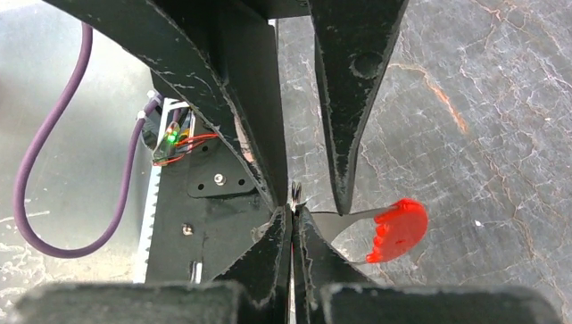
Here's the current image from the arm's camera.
(1) What's the camera depth reading for point <367, 136>?
Solution: 342 millimeters
(2) Can you tell how far point <435, 16> is from the camera?
Solution: 379 millimeters
(3) Estimate depth: point <530, 54>.
Solution: 332 millimeters
(4) Which is nearer in depth, point <303, 102> or point <242, 30>?
Solution: Point <242, 30>
(5) For this image, determine the depth of point <154, 279>.
Solution: 334 millimeters
(6) what depth is point <217, 95> at
Solution: 113 millimeters
(7) Estimate the true distance between point <303, 102> and point <435, 16>.
Solution: 155 millimeters
